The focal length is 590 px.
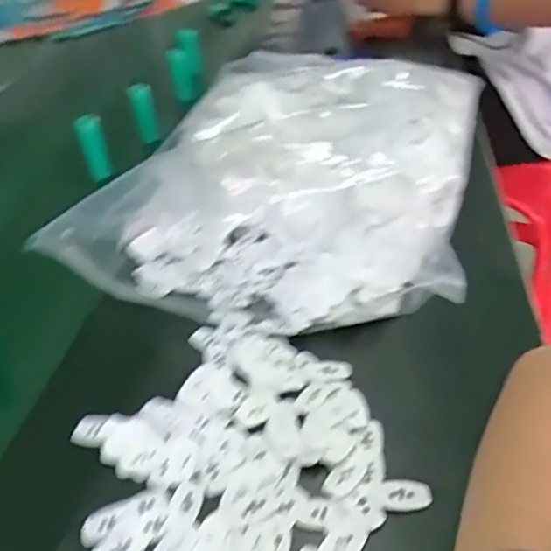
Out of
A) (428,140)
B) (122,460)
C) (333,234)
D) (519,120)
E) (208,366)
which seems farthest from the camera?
(519,120)

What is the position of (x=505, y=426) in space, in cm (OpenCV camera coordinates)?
(13.0, 8.5, 33.2)

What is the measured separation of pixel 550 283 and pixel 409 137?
83.4 cm

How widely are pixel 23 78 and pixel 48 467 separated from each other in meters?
1.02

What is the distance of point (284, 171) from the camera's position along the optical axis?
52.6 centimetres

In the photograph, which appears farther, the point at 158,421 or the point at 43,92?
the point at 43,92

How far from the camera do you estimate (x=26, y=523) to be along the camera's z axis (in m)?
0.34

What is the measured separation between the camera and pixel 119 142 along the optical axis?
1.27 meters

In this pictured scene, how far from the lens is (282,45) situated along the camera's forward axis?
125.3cm

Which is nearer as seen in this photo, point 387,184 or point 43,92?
point 387,184

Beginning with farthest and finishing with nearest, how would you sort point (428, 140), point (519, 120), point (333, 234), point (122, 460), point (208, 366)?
point (519, 120)
point (428, 140)
point (333, 234)
point (208, 366)
point (122, 460)

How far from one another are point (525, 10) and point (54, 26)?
2.892 ft

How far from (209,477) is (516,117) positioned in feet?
2.96

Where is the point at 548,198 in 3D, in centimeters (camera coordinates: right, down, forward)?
(50.5, -14.1, 108.6)

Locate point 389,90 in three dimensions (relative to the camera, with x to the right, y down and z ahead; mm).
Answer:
(117, -190, 604)

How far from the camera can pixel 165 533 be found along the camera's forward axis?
1.032 feet

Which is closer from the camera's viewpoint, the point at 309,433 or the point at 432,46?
the point at 309,433

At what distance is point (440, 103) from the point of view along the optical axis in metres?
0.59

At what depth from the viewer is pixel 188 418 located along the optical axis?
0.37 m

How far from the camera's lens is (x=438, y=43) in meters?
1.02

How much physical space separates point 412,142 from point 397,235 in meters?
0.12

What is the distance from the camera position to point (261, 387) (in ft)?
1.28

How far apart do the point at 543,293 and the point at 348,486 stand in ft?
3.53
